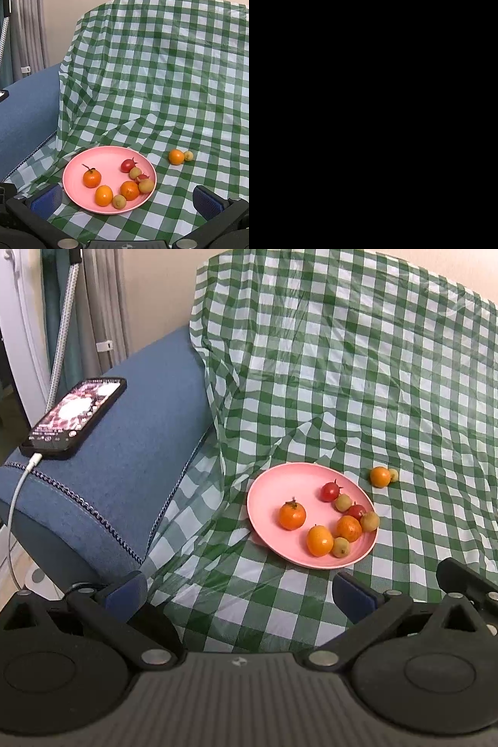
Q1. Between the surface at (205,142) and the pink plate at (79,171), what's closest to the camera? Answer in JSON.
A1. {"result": "pink plate at (79,171)"}

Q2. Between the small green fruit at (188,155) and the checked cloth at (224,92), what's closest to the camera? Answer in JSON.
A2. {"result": "small green fruit"}

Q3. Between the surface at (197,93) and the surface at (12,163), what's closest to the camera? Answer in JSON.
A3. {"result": "surface at (12,163)"}

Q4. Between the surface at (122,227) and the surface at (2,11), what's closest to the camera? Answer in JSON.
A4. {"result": "surface at (122,227)"}

